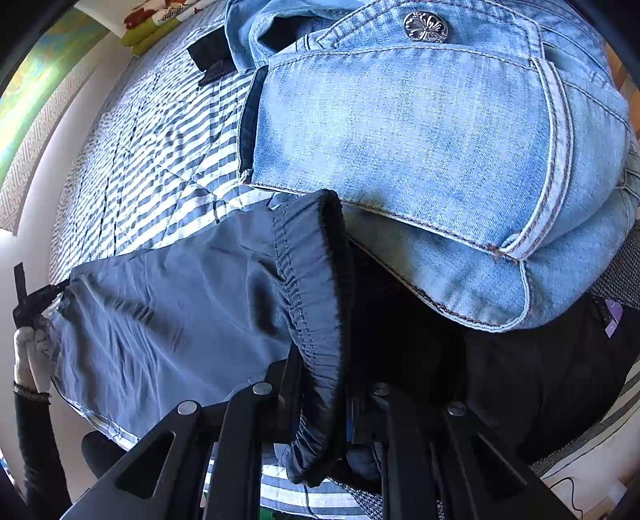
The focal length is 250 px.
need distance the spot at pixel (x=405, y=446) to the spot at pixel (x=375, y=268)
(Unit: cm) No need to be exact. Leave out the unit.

8

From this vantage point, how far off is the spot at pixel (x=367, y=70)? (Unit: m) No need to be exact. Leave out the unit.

0.08

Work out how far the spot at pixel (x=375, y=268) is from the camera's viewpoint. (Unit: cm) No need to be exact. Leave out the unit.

11

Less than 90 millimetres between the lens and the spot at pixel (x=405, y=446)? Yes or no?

yes

